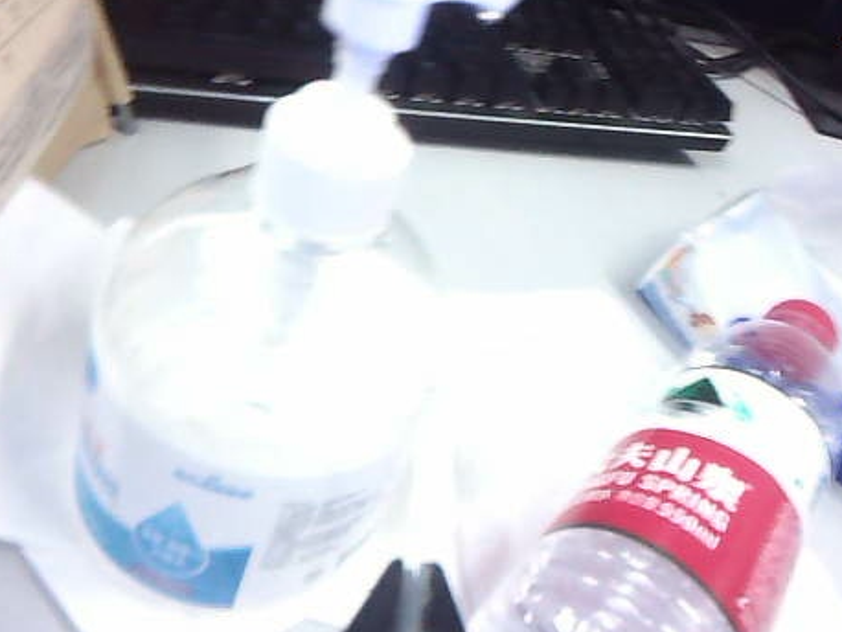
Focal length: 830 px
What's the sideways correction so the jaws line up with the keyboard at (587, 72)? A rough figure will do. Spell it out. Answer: Right by six centimetres.
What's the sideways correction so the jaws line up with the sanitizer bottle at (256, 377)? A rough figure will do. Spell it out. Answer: Left by four centimetres.
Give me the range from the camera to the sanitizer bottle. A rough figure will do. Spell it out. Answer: Seventeen centimetres.
